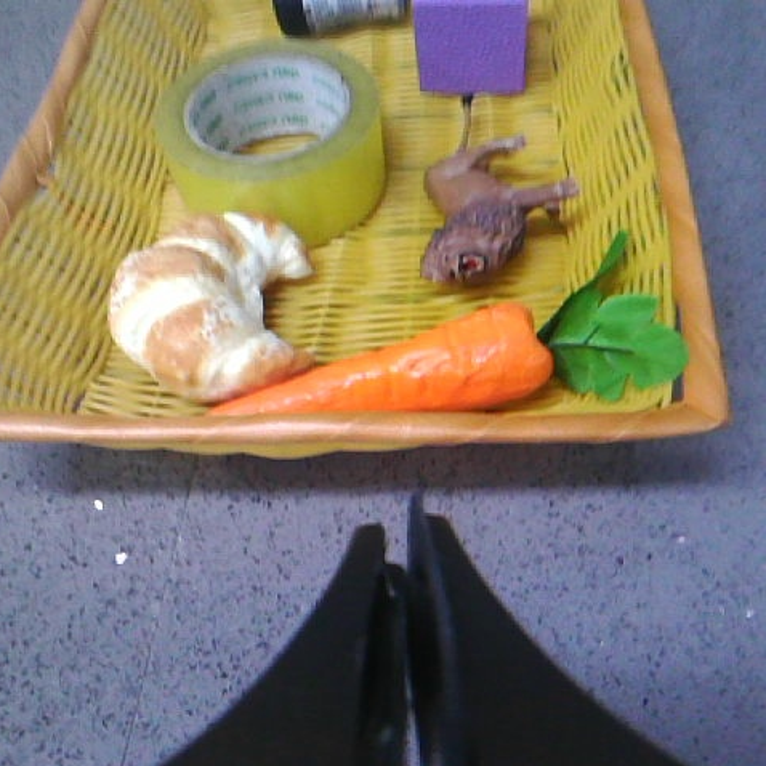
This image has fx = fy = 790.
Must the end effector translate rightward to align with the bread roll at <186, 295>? No
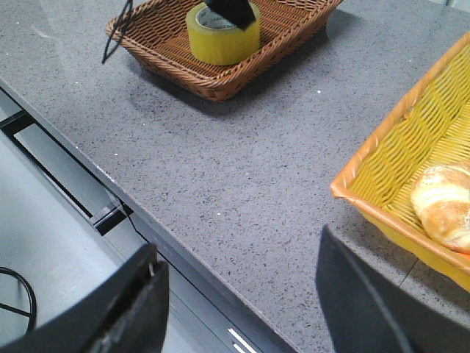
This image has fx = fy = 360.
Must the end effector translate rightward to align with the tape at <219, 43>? No
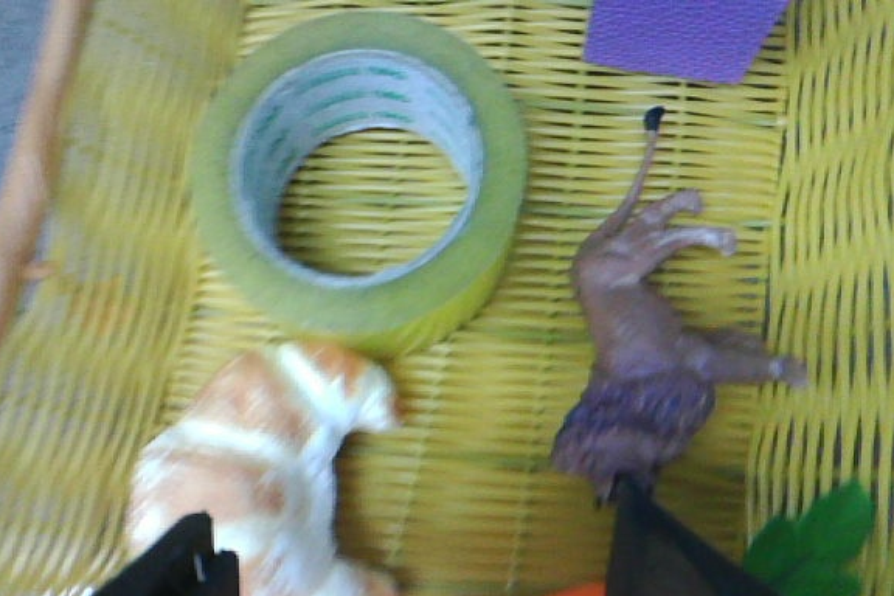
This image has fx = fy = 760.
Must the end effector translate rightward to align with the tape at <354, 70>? No
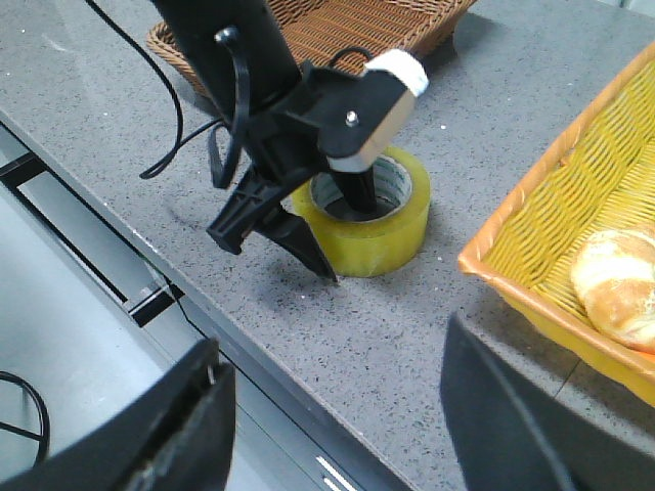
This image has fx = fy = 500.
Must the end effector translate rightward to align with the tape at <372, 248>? Yes
